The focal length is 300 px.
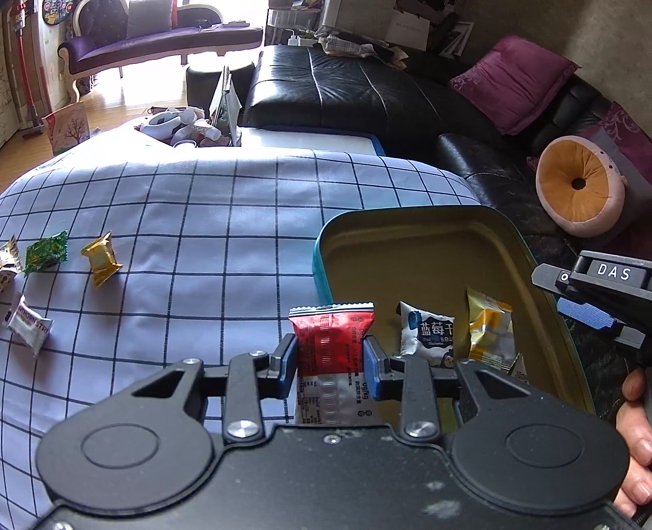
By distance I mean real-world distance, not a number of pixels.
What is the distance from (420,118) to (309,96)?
1.388ft

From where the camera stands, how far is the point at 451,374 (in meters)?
0.09

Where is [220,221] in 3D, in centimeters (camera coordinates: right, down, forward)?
(-9.6, -3.9, 24.3)

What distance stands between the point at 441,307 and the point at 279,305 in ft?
0.42

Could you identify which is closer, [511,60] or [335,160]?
[335,160]

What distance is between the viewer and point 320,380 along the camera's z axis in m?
0.13

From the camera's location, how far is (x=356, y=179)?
303 millimetres

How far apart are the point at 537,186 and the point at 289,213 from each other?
0.98 m

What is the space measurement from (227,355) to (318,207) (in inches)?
5.96

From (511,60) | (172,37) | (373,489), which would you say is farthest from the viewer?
(172,37)

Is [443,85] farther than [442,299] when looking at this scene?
Yes

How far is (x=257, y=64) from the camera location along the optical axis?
131.9 centimetres

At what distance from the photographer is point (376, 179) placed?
0.31m

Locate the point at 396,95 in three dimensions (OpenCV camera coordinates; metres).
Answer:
(0.251, -0.707, 1.092)

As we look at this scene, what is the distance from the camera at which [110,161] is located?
0.820 feet

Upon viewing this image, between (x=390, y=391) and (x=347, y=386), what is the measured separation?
0.04m

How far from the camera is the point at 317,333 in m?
0.13

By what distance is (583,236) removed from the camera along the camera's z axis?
708 mm

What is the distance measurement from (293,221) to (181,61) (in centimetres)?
272.6

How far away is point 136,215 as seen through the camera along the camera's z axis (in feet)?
0.74

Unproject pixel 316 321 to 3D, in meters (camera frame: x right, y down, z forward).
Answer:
(-0.009, 0.024, 0.138)

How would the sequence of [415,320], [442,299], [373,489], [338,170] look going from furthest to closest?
[338,170], [442,299], [415,320], [373,489]

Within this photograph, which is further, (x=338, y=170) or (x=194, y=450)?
(x=338, y=170)
